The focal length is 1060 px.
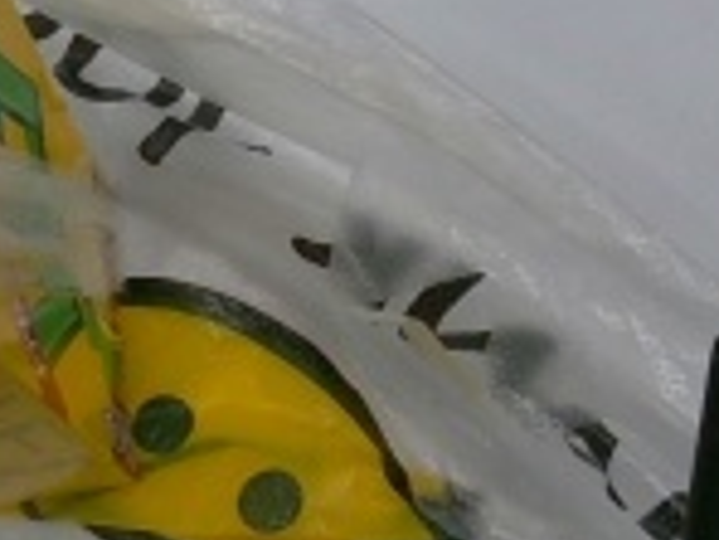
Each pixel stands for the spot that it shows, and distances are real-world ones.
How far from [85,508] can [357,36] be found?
11.5 cm

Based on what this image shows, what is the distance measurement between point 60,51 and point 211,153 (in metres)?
0.042

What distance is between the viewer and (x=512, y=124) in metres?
0.224

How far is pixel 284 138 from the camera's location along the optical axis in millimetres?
209

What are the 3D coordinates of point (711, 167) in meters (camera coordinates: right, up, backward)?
(0.070, 0.020, -0.222)

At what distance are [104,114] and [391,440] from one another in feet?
0.281

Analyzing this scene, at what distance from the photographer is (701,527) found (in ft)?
0.319

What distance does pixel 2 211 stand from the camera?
0.433 feet

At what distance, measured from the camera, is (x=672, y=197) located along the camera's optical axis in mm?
219

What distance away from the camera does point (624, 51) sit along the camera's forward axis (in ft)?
0.764

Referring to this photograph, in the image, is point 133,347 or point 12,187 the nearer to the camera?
point 12,187

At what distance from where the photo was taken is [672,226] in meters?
0.217

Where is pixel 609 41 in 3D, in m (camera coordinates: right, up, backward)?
(0.052, 0.048, -0.233)

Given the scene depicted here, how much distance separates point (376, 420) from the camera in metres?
0.198

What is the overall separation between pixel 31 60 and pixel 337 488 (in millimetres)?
91

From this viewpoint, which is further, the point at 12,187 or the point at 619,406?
the point at 619,406

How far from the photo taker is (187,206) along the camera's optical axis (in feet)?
0.680

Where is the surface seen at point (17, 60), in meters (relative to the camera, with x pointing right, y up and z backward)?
(-0.050, 0.030, -0.154)

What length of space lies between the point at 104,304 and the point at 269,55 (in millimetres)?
66

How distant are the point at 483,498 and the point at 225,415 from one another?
0.165 ft
